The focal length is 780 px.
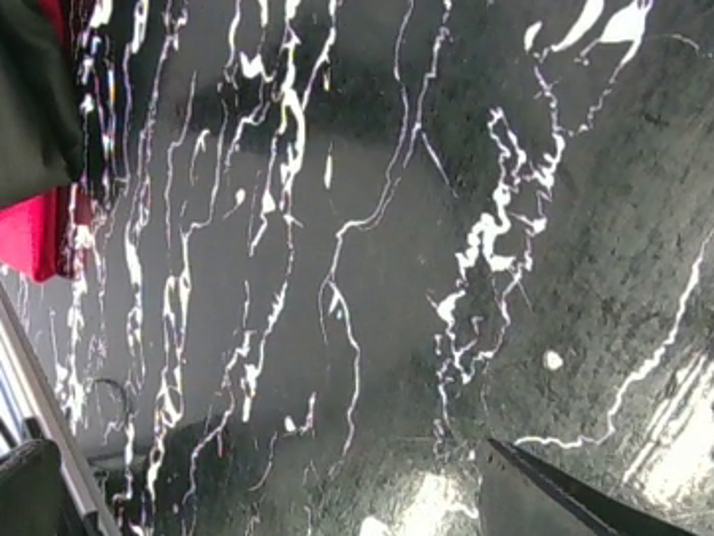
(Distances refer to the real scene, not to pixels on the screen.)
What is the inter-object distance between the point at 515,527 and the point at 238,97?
8.53 inches

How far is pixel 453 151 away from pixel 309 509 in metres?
0.144

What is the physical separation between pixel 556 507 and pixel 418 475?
128 millimetres

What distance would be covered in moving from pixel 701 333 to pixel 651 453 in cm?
2.9

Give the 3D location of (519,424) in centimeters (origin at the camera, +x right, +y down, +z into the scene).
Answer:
(4.1, 4.0, 19.9)

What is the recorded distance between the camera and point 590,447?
7.18 inches

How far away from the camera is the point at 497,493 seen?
0.136m

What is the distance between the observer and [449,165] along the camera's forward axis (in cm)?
21.4

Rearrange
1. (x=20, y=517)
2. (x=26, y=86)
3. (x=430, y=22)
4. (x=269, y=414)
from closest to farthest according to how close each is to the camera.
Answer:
(x=20, y=517)
(x=430, y=22)
(x=269, y=414)
(x=26, y=86)

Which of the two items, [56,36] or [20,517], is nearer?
[20,517]

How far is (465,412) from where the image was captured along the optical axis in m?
0.213

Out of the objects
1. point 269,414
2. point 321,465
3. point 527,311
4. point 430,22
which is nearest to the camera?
point 527,311

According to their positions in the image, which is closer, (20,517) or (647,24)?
(20,517)

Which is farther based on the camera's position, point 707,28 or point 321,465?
point 321,465

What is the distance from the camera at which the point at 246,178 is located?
300 millimetres

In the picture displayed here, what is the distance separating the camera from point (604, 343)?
178 millimetres

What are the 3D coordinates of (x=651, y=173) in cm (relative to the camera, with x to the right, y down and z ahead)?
(6.0, -1.9, 16.8)

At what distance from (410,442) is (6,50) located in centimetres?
34.6

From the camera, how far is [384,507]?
24.4cm

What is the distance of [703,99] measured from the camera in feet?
0.523

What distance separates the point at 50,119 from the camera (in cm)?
45.2

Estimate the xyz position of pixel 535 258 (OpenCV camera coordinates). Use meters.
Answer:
(0.042, -0.002, 0.193)
